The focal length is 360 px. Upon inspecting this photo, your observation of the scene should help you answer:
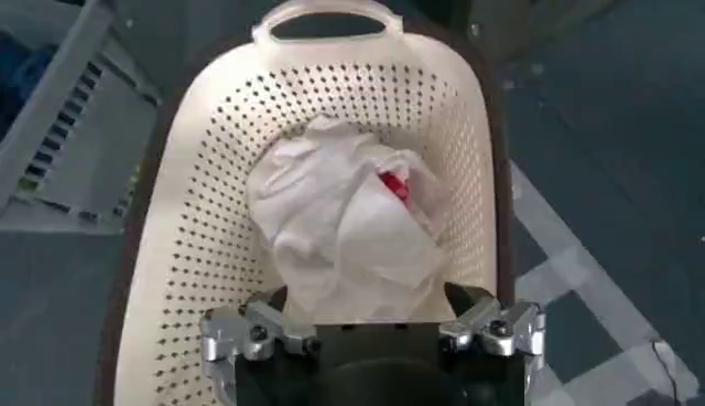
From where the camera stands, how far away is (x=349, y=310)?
0.39 m

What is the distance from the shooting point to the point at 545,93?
49.7cm

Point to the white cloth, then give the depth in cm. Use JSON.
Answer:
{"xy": [342, 226], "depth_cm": 39.3}

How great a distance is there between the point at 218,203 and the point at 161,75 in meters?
0.41

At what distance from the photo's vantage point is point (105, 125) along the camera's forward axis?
449 mm

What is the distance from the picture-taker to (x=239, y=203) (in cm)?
43.7

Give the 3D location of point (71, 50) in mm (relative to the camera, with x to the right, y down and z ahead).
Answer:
(-284, -156, 367)

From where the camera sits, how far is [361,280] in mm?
392

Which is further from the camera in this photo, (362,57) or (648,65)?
(648,65)

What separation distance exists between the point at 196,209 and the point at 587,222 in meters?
0.45

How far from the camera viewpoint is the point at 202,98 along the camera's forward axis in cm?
34.5

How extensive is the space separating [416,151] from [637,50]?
13.29 inches

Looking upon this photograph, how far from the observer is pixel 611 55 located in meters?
0.49

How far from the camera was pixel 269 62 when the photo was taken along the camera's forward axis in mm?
348

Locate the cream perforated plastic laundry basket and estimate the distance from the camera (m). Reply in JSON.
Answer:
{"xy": [198, 232], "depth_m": 0.369}

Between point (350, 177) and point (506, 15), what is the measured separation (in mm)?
289

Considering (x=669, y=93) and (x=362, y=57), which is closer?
(x=362, y=57)

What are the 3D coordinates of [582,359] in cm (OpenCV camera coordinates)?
(25.6, 17.1, 39.8)
